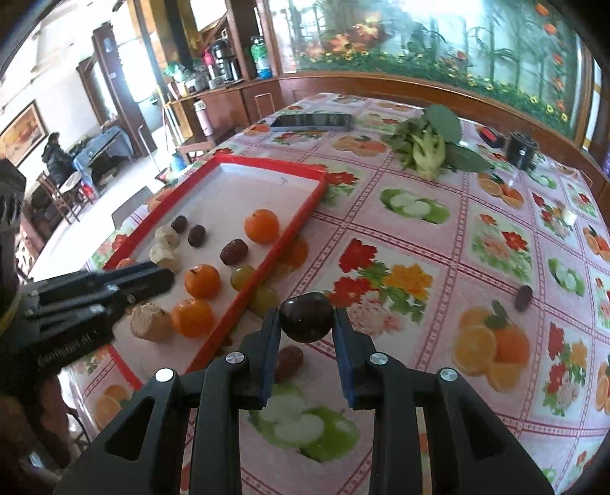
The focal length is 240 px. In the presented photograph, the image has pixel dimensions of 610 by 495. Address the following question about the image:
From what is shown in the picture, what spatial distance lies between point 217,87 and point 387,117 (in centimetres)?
138.2

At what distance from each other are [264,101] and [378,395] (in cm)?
156.6

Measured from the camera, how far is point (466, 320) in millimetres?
158

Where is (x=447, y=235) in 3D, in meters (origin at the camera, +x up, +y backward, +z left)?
(0.019, -0.213, -0.152)

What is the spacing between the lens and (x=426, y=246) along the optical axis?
0.691 feet

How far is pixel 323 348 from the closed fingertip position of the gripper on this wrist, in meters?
0.056

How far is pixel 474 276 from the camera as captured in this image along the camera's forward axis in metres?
0.181

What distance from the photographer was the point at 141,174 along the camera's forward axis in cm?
236.9

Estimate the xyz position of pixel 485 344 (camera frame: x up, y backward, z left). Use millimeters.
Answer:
(-76, -141, -152)

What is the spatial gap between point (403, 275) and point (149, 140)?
384.6 centimetres

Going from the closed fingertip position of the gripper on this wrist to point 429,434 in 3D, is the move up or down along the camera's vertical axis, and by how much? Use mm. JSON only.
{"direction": "down", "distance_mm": 23}

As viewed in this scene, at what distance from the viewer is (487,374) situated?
0.413 ft

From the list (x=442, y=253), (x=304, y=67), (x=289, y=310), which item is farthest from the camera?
(x=304, y=67)

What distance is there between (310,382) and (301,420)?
1.20 inches

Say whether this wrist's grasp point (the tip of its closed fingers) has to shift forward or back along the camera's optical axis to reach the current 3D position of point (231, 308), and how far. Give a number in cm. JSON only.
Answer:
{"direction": "forward", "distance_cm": 3.8}

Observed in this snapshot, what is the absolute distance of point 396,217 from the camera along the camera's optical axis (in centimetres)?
23.9

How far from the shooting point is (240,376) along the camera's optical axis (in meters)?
0.071

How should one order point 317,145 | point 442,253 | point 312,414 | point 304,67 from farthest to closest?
point 304,67 > point 317,145 > point 442,253 > point 312,414

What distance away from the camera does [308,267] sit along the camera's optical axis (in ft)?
0.715

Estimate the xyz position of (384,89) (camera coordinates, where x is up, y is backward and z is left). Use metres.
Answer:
(0.828, -0.913, -0.408)

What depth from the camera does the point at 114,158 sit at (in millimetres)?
2813

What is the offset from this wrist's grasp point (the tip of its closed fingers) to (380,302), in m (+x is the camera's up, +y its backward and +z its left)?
(-0.004, -0.055, -0.063)

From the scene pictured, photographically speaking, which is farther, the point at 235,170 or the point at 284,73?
the point at 284,73

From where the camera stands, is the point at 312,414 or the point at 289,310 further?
the point at 312,414

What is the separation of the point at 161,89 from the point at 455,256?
2.294 m

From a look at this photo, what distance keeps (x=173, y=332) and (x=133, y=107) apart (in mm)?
3856

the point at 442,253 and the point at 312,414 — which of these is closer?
the point at 312,414
